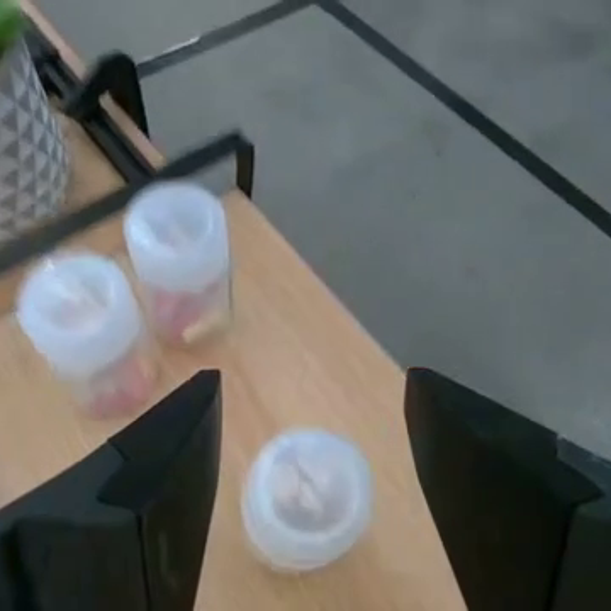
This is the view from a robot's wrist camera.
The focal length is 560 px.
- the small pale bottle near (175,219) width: 0.03 meters
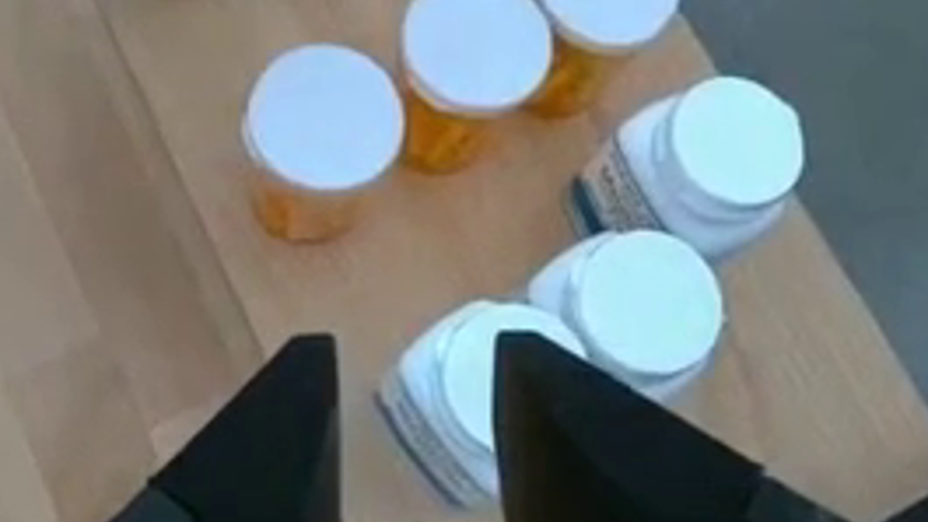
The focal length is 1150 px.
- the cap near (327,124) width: 0.04 meters
